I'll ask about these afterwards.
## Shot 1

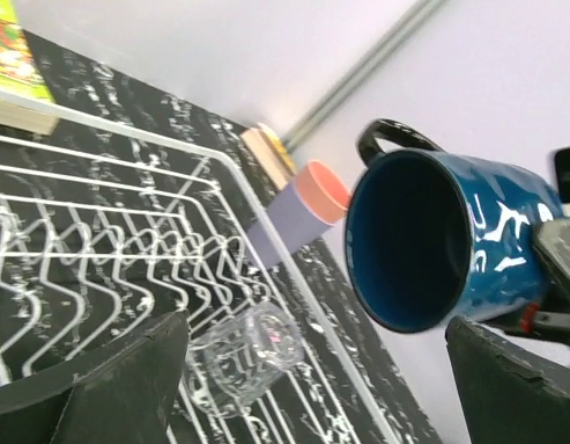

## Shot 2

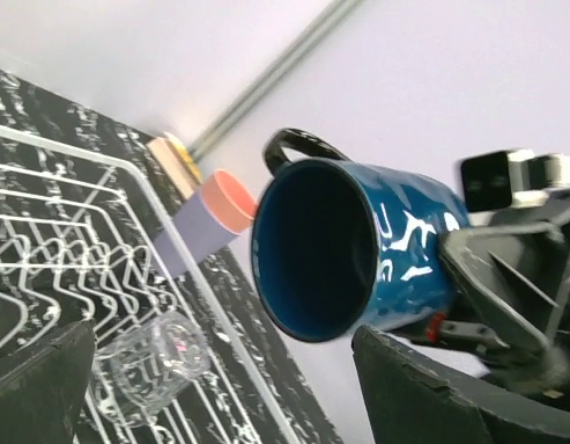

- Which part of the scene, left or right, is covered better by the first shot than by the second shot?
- left
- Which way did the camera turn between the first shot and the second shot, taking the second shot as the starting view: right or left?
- left
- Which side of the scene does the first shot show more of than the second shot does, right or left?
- left
